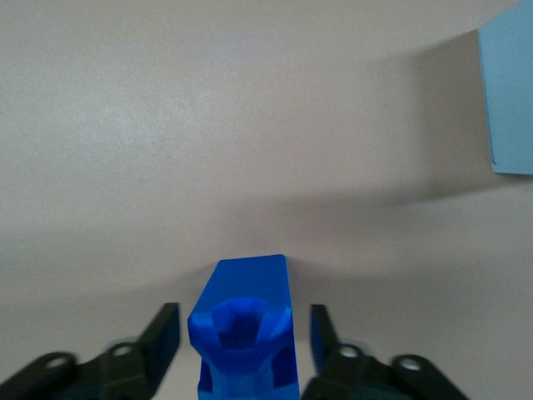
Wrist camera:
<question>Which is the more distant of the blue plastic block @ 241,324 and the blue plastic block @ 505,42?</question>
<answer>The blue plastic block @ 505,42</answer>
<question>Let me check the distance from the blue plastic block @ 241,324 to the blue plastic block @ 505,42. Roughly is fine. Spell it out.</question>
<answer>Two hundred five millimetres</answer>
